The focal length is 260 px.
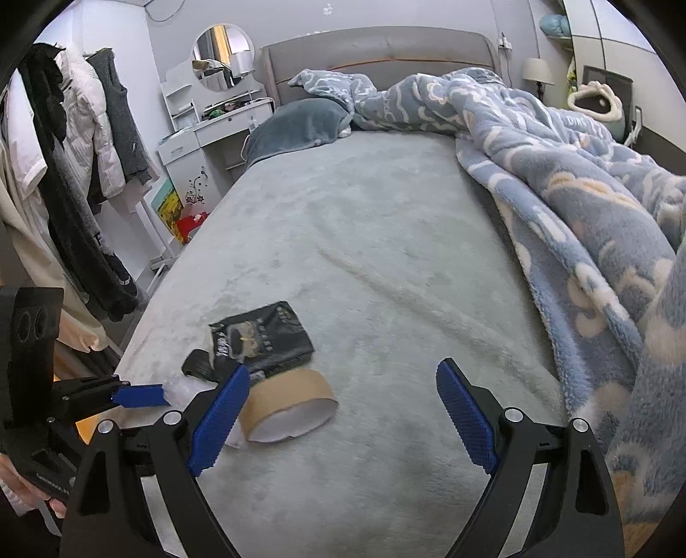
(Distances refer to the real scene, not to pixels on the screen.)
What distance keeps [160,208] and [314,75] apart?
1.14 metres

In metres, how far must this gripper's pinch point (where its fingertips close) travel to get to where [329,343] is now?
0.07

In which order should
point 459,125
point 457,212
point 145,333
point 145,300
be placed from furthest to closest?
point 145,300 > point 459,125 > point 457,212 > point 145,333

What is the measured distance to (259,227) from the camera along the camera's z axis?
0.37m

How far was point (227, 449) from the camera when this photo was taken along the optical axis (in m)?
0.14

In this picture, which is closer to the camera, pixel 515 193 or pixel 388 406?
pixel 388 406

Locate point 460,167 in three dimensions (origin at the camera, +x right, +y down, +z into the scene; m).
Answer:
(0.225, -0.232, 0.427)

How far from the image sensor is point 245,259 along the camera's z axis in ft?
1.02

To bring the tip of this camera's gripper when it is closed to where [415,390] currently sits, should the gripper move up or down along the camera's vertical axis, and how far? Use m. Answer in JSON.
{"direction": "down", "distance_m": 0.028}

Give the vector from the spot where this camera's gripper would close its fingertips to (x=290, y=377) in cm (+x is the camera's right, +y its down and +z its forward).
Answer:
(-2.9, 1.0, 0.4)

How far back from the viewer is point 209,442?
0.221 feet

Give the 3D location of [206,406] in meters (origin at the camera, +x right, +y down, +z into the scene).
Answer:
(-0.048, 0.041, 0.077)

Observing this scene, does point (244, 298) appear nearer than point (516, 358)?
No

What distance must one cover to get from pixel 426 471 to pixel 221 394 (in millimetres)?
113

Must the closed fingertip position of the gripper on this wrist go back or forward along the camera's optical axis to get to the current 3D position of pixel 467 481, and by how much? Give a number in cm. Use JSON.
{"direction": "back", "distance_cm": 2.7}

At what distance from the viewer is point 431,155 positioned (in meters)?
0.50

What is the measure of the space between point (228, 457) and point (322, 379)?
8.7cm

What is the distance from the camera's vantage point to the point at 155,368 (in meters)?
0.20

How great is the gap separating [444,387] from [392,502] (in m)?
0.07

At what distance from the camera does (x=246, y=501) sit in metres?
0.11

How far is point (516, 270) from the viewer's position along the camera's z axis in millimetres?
212

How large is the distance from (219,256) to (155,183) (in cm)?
142.4

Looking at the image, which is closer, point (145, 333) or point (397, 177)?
point (145, 333)

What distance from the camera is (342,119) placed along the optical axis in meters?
0.80

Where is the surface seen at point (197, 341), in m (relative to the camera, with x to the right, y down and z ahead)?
(-0.139, 0.051, 0.222)

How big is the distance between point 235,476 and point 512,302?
242 millimetres

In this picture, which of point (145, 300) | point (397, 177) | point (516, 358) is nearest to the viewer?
point (516, 358)
